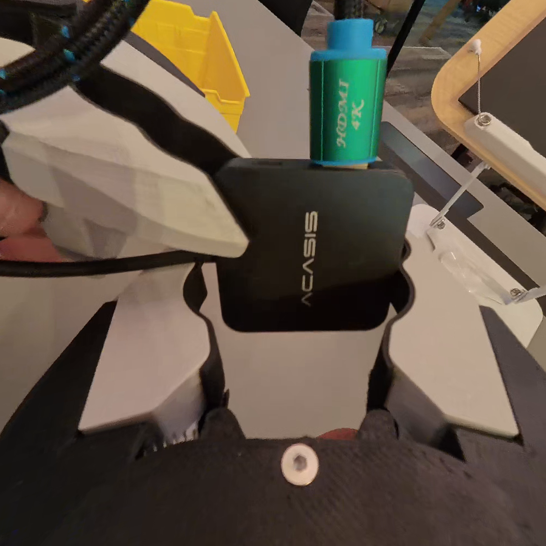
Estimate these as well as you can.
**Question:** Which of the spot at pixel (525, 261) or the spot at pixel (30, 0) is the shorter distance from the camera?
**Answer:** The spot at pixel (30, 0), I think.

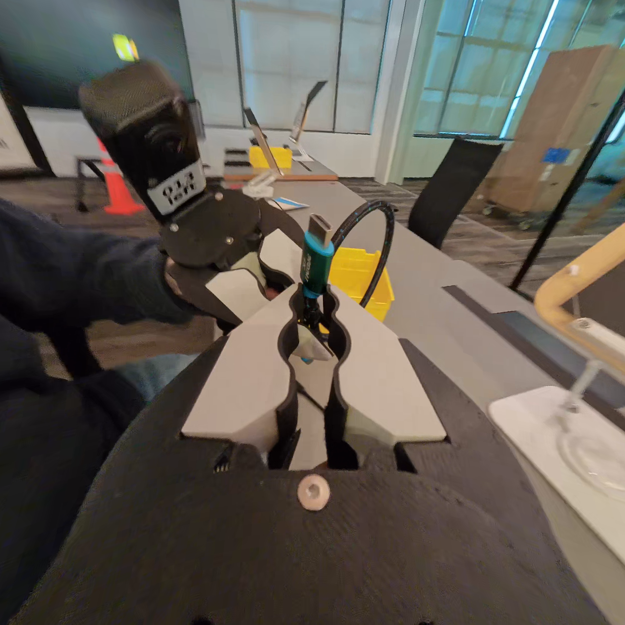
**Question:** Which of the spot at pixel (315, 361) or the spot at pixel (24, 554) is the shorter distance from the camera?
**Answer:** The spot at pixel (24, 554), I think.

